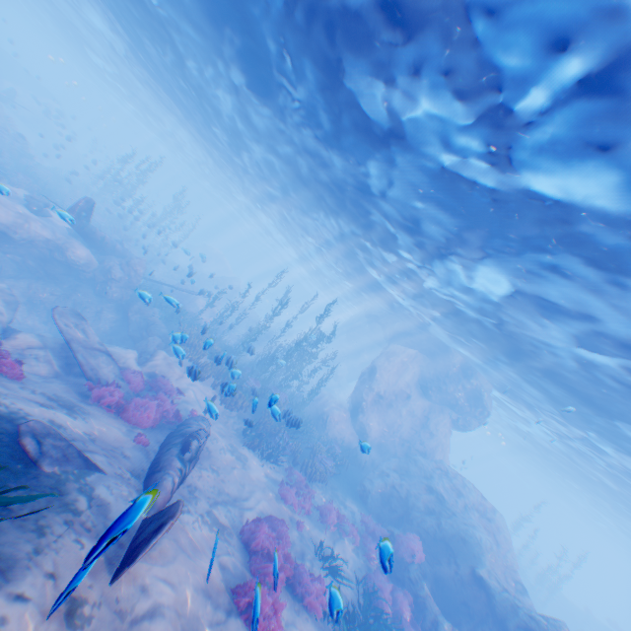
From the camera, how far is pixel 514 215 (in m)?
9.24

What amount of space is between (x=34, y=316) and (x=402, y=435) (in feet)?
82.4

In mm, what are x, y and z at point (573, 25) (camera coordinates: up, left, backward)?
(4630, -4111, -5031)

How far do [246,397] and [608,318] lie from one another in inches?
626

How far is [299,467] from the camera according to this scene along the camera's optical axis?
56.0 feet

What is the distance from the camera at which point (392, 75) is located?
27.3 feet

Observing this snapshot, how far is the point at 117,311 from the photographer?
20062 millimetres

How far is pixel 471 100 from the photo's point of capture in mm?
7293

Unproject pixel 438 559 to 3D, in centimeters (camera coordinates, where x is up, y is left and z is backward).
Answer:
(-1148, -578, -1484)

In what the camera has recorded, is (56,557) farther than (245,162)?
No

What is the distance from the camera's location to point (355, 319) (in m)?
43.4

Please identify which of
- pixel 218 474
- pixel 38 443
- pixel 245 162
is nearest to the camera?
pixel 38 443

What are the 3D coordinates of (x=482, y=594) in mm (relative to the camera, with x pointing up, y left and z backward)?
(-11414, -6849, -12930)

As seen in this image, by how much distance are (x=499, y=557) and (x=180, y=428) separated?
18136 millimetres

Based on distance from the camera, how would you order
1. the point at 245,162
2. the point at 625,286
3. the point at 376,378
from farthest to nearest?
the point at 245,162, the point at 376,378, the point at 625,286

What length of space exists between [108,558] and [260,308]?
75.7 metres

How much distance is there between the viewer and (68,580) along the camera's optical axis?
11.7ft

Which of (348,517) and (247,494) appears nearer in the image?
(247,494)

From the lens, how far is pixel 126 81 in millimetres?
33656

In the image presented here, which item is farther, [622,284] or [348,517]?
[348,517]

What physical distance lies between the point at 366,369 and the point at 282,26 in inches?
858

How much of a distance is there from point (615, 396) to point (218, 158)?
35.0 metres

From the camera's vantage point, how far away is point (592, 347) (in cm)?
1180
